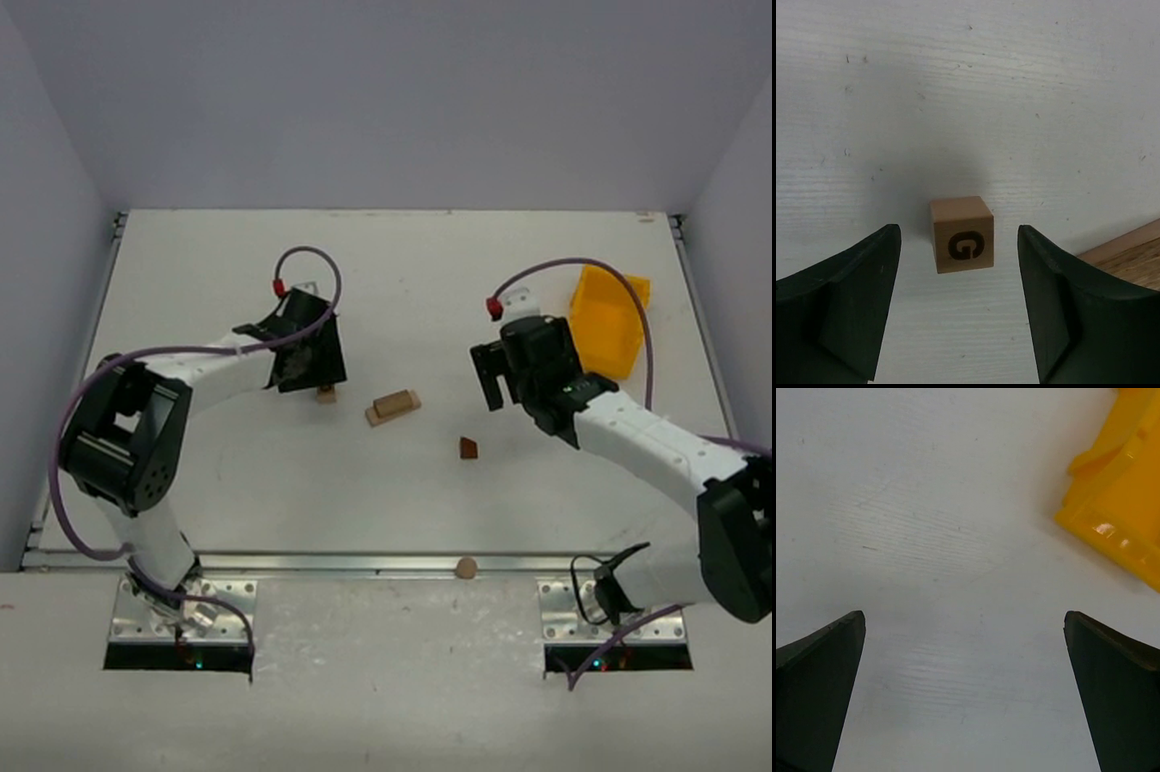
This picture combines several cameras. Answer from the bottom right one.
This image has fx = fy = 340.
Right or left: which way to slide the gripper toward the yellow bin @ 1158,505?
right

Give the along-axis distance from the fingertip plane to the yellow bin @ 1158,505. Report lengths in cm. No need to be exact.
16

